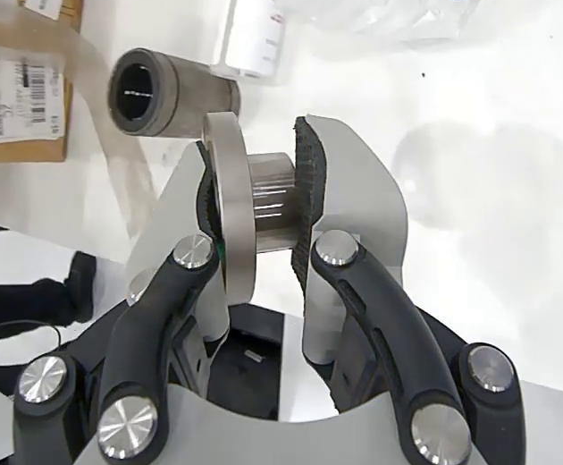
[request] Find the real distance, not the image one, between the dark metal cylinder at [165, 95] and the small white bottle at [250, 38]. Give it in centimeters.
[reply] 5.9cm
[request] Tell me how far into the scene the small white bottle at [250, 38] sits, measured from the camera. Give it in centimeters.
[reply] 23.6cm
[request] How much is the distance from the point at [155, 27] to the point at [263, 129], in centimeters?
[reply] 14.3cm
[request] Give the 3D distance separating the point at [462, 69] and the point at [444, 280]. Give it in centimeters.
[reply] 11.0cm
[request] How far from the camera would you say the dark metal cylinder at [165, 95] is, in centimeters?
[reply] 23.3cm
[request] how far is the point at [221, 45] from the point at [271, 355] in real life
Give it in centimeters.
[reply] 69.8cm
